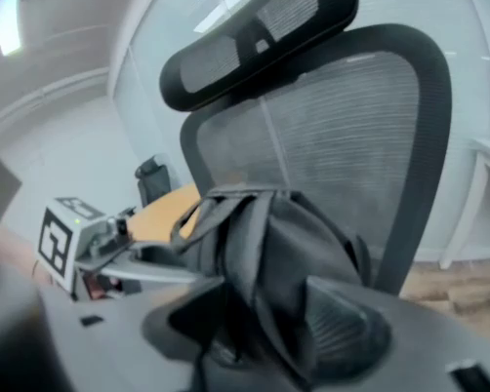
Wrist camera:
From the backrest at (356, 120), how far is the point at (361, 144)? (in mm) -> about 34 mm
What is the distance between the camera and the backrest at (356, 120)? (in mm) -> about 154 mm
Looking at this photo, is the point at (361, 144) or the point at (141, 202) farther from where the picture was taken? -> the point at (141, 202)
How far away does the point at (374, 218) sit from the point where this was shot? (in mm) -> about 168 mm
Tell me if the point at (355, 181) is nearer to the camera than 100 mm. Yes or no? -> no
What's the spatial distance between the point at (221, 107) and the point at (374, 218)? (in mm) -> about 349 mm
